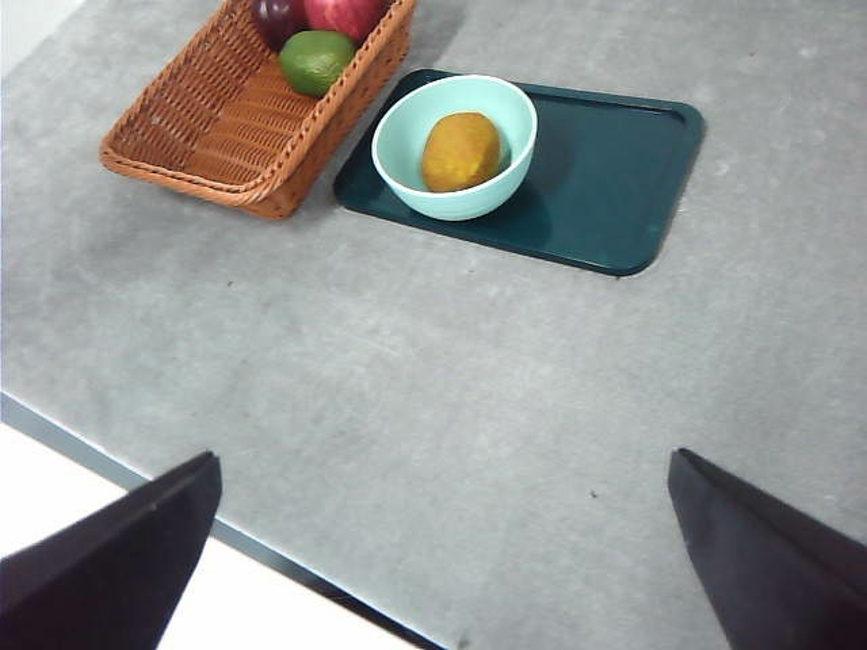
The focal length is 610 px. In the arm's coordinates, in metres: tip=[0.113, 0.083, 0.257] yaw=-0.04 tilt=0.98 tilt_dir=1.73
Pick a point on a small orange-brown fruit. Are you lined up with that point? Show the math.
Small orange-brown fruit: pixel (461, 150)
Where the gripper would land if lowered vertically: (570, 629)
Gap right in the image ~ -0.039 m
Gap up in the image ~ 0.304 m
Image right, in the arm's axes = (cos(yaw), sin(yaw)) = (cos(-0.04), sin(-0.04)) = (0.999, -0.040)
Image up, in the arm's axes = (-sin(yaw), cos(yaw)) = (0.040, 0.999)
Move = gap right * image right + gap up * image up = -0.039 * (0.999, -0.040) + 0.304 * (0.040, 0.999) = (-0.027, 0.305) m
New position = tip + move = (0.113, 0.083) + (-0.027, 0.305) = (0.086, 0.388) m
Length of the move = sqrt((-0.027)**2 + 0.305**2) = 0.306 m
Lined up (within 0.02 m)? 0.306 >= 0.02, so no
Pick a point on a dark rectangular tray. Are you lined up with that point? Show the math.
Dark rectangular tray: pixel (610, 163)
Where the gripper would land if lowered vertically: (570, 629)
Gap right in the image ~ 0.065 m
Gap up in the image ~ 0.316 m
Image right, in the arm's axes = (cos(yaw), sin(yaw)) = (cos(-0.04), sin(-0.04)) = (0.999, -0.040)
Image up, in the arm's axes = (-sin(yaw), cos(yaw)) = (0.040, 0.999)
Move = gap right * image right + gap up * image up = 0.065 * (0.999, -0.040) + 0.316 * (0.040, 0.999) = (0.078, 0.313) m
New position = tip + move = (0.113, 0.083) + (0.078, 0.313) = (0.191, 0.396) m
Length of the move = sqrt(0.078**2 + 0.313**2) = 0.323 m
Lined up (within 0.02 m)? 0.323 >= 0.02, so no
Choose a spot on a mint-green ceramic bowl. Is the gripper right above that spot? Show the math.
Mint-green ceramic bowl: pixel (408, 163)
Where the gripper would land if lowered vertically: (570, 629)
Gap right in the image ~ -0.086 m
Gap up in the image ~ 0.325 m
Image right, in the arm's axes = (cos(yaw), sin(yaw)) = (cos(-0.04), sin(-0.04)) = (0.999, -0.040)
Image up, in the arm's axes = (-sin(yaw), cos(yaw)) = (0.040, 0.999)
Move = gap right * image right + gap up * image up = -0.086 * (0.999, -0.040) + 0.325 * (0.040, 0.999) = (-0.073, 0.328) m
New position = tip + move = (0.113, 0.083) + (-0.073, 0.328) = (0.040, 0.411) m
Length of the move = sqrt((-0.073)**2 + 0.328**2) = 0.336 m
Lined up (within 0.02 m)? 0.336 >= 0.02, so no
